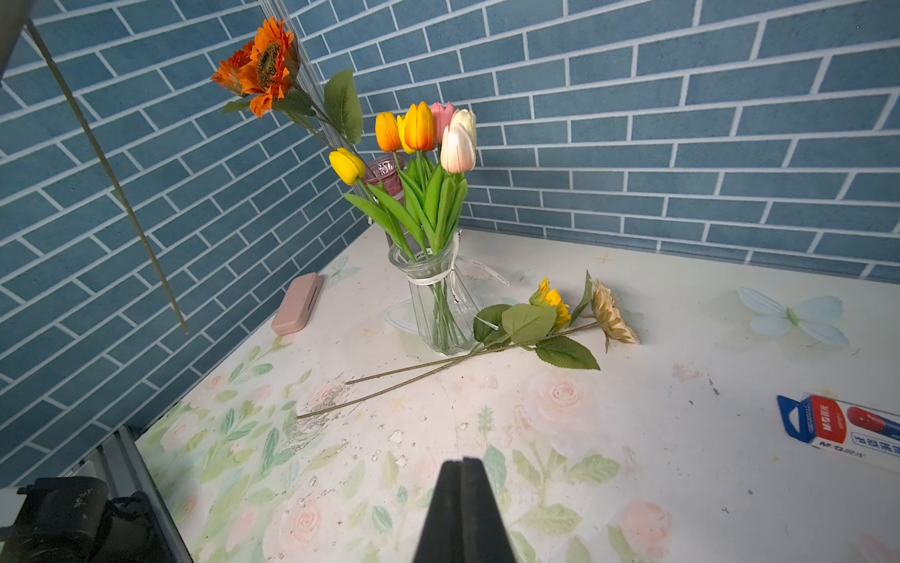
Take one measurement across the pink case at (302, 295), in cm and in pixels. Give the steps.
Physical size ≈ 15.5 cm
Edge pixels: (283, 335), (313, 273)
Apparent size = √((313 − 283)² + (335 − 273)²) = 69 px
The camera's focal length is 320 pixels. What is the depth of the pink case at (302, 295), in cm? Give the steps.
Distance = focal length × physical size ÷ apparent size = 320 × 15.5 ÷ 69 = 71.9 cm
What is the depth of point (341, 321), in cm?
66.7
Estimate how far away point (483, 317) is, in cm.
51.0
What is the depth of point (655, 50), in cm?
41.5
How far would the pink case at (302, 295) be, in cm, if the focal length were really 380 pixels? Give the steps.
Distance = focal length × physical size ÷ apparent size = 380 × 15.5 ÷ 69 = 85.4 cm
